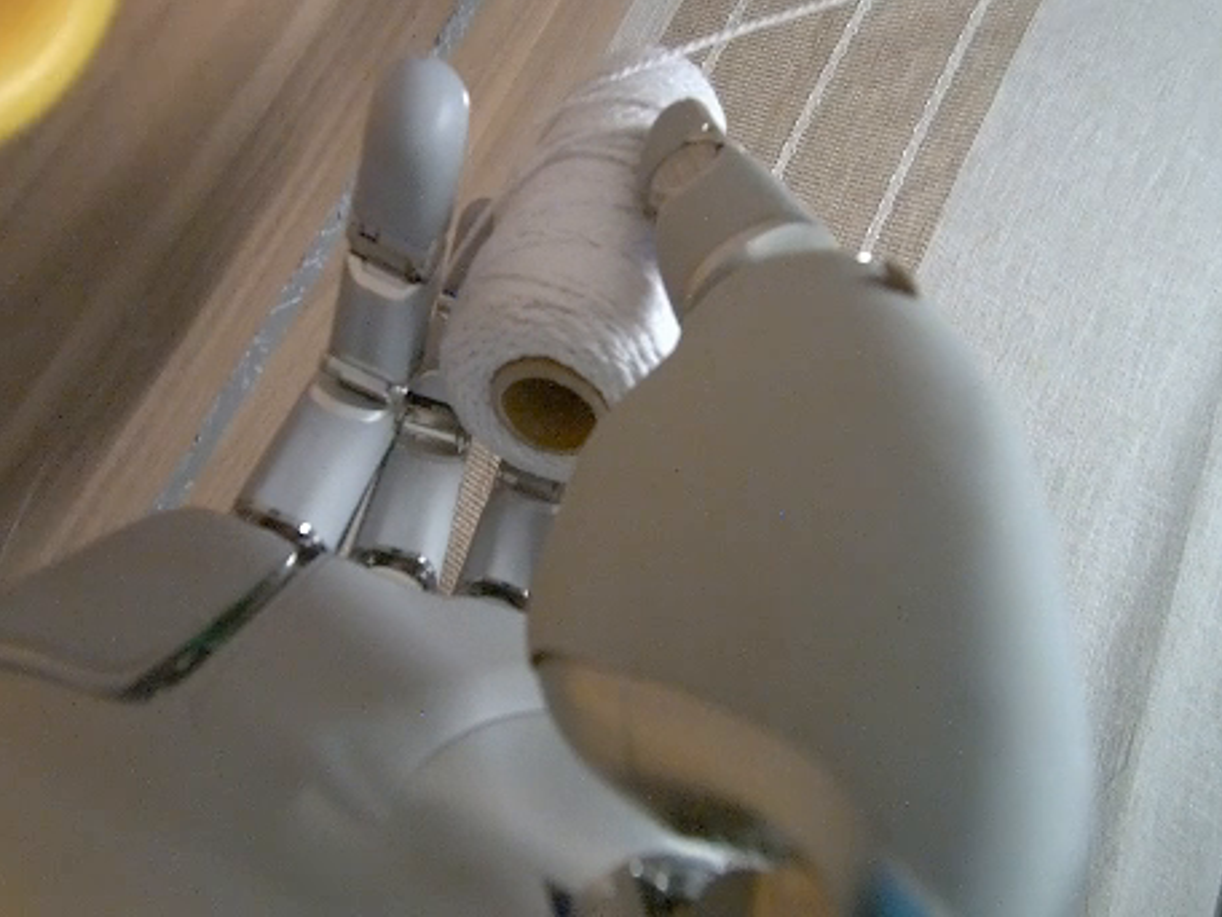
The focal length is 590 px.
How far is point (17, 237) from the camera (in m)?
0.136
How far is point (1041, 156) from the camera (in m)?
0.587
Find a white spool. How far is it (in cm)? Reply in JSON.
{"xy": [564, 328], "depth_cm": 10.1}
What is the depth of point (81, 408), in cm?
18.0
